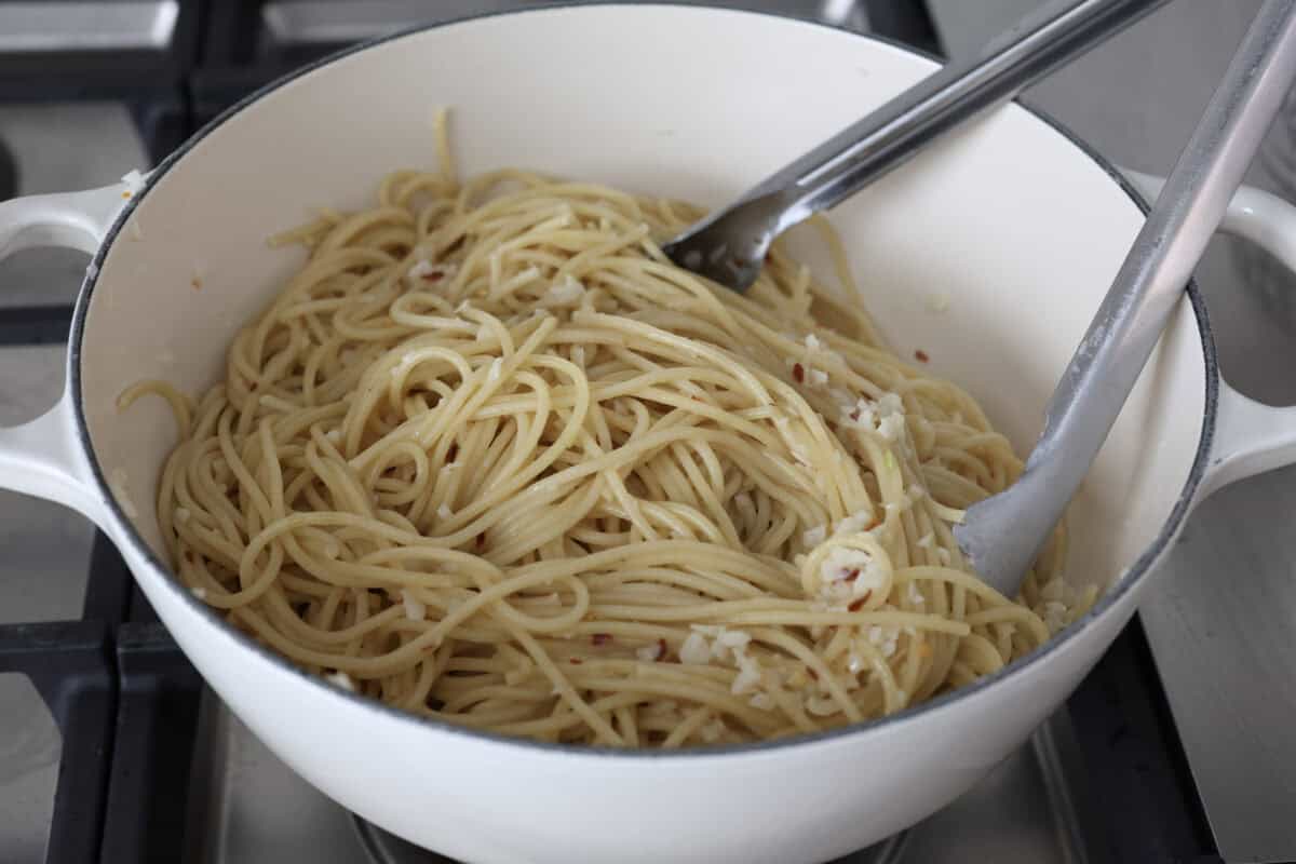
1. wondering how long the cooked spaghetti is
roughly 22.0 centimeters
